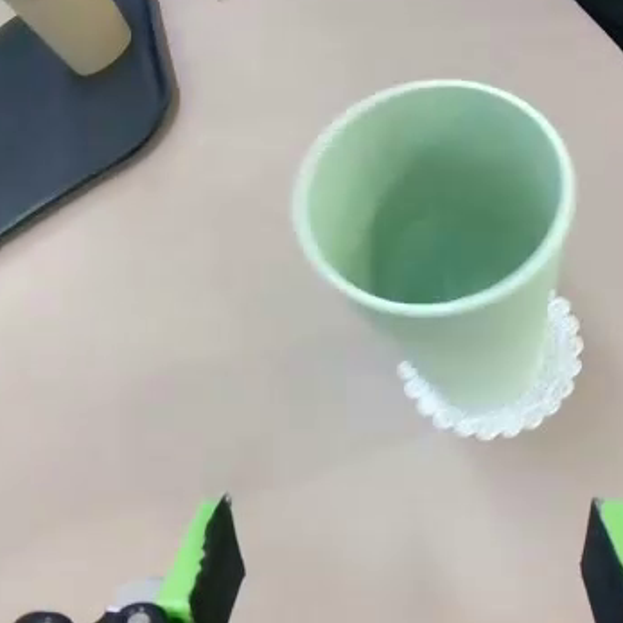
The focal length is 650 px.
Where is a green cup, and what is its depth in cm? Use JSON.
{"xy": [433, 210], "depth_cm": 26.7}
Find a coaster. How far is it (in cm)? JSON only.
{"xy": [561, 367], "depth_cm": 32.9}
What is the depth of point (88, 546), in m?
0.360
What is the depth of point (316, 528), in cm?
33.2
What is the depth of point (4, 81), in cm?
56.8
